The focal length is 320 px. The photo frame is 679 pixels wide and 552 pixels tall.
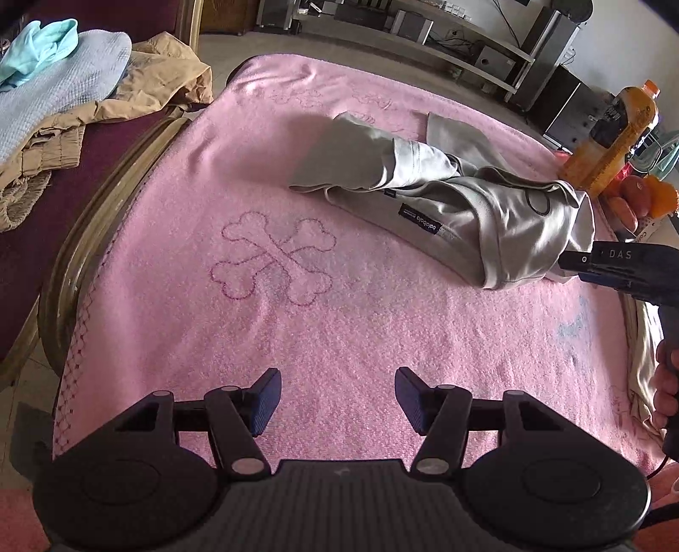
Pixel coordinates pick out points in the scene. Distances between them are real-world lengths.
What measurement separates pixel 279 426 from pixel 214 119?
308 millimetres

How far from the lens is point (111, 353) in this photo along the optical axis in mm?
150

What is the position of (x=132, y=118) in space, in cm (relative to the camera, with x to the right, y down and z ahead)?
(-17.6, -15.2, 18.8)

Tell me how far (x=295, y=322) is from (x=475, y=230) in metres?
0.165

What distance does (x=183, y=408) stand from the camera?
0.087 m

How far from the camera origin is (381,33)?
4.895 feet

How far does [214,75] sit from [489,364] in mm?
1522

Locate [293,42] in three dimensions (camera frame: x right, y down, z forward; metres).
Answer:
(-0.313, -1.629, 1.492)

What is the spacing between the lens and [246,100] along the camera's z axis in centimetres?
31.4

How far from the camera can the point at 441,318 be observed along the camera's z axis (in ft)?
0.719

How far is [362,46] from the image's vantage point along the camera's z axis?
1.714 m

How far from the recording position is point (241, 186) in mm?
240

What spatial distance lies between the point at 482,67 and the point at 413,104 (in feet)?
6.622

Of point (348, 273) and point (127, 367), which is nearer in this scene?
point (127, 367)

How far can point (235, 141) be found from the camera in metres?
0.269

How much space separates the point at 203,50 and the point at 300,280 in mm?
1875

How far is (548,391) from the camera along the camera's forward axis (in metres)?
0.215

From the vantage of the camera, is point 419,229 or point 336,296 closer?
point 336,296

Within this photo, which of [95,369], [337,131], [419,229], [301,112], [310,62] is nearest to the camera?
[95,369]

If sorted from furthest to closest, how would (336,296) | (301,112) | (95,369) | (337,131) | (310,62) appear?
(310,62), (301,112), (337,131), (336,296), (95,369)

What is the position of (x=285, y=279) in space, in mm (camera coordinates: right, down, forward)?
(-38, -14, 208)

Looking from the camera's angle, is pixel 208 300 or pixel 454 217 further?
pixel 454 217

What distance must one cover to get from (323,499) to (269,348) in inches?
5.40
